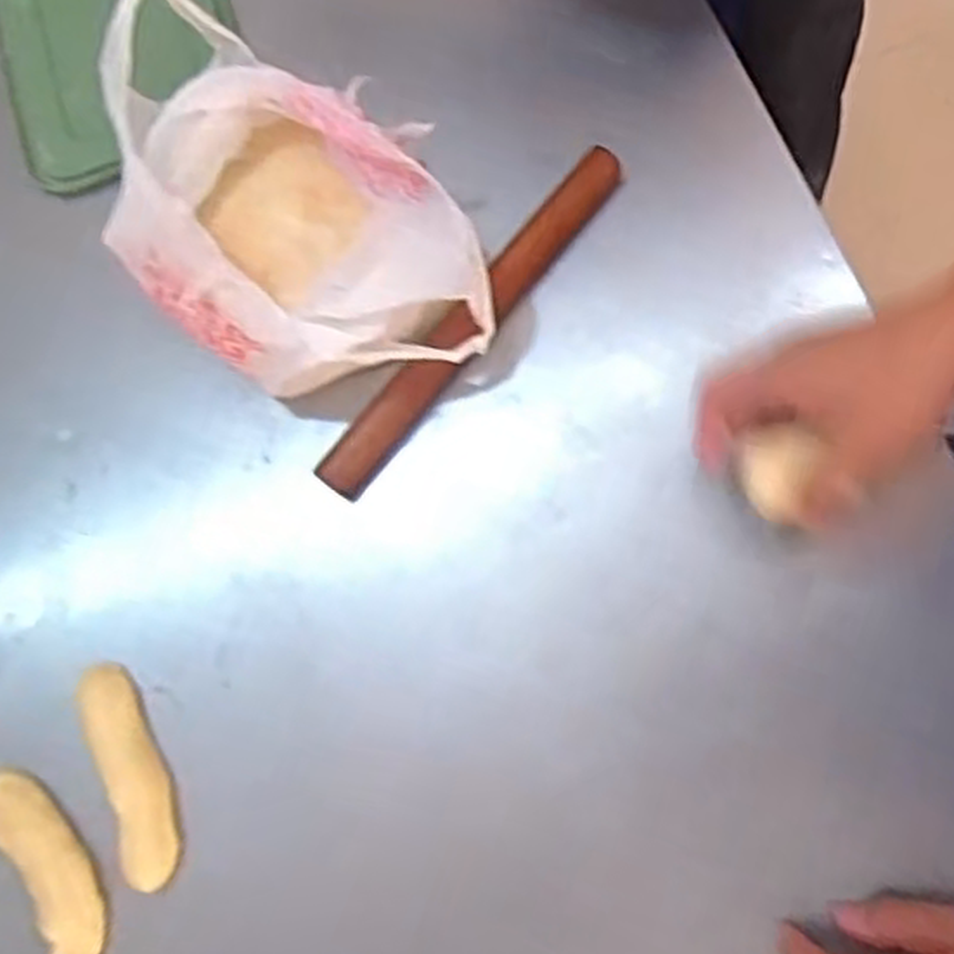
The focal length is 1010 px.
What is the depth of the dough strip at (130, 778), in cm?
56.5
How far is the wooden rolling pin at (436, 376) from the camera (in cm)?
64.1
